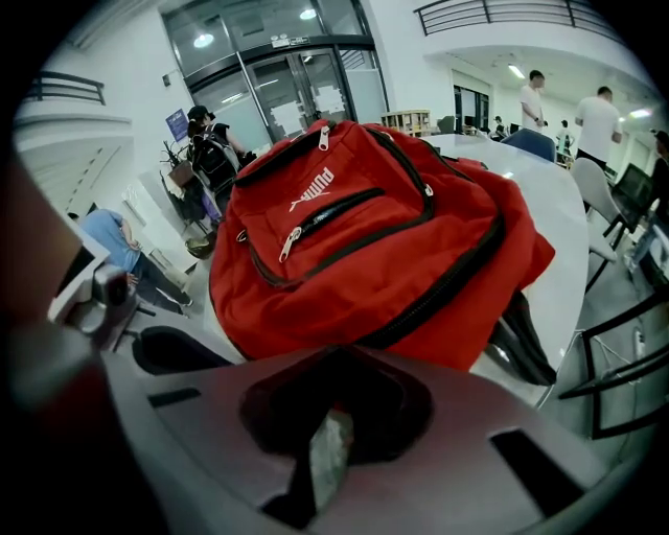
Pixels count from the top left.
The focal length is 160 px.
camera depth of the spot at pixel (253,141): 2.005 metres
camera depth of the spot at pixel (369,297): 0.101 metres
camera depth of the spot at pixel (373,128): 0.182 metres
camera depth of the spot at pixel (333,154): 0.191 metres
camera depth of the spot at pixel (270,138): 2.083 metres
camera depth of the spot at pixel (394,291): 0.098 metres
